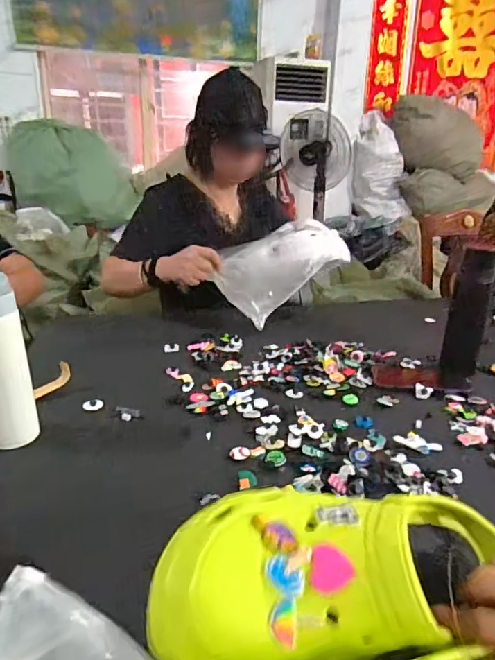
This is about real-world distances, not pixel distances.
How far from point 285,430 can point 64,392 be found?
1.207 feet

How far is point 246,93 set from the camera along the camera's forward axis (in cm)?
106.0

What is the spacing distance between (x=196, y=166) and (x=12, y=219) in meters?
1.29

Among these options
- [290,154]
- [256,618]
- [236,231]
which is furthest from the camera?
[290,154]

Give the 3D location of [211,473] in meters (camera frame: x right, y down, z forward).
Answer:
(-0.046, 0.182, 0.598)

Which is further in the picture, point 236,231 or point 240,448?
point 236,231

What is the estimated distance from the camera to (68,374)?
767 mm

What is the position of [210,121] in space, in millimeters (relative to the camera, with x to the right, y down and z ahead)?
(-88, -493, 1121)

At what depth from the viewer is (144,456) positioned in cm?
62.6

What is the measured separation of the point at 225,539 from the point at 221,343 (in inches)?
26.64

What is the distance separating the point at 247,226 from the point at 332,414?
725mm

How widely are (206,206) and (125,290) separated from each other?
1.082 ft

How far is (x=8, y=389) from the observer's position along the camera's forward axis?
0.61m

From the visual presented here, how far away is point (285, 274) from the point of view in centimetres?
93.4

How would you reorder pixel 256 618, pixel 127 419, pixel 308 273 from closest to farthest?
pixel 256 618 → pixel 127 419 → pixel 308 273

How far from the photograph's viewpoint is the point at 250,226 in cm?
131.7

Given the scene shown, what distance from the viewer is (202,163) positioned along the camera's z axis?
1175mm

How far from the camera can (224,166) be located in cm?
113.9

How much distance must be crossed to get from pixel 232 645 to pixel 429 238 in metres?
1.71

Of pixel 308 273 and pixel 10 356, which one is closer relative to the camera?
pixel 10 356

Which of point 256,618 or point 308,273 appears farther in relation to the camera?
point 308,273

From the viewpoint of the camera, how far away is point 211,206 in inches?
47.26

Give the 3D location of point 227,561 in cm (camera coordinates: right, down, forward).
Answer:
(-1.2, 13.7, 28.0)
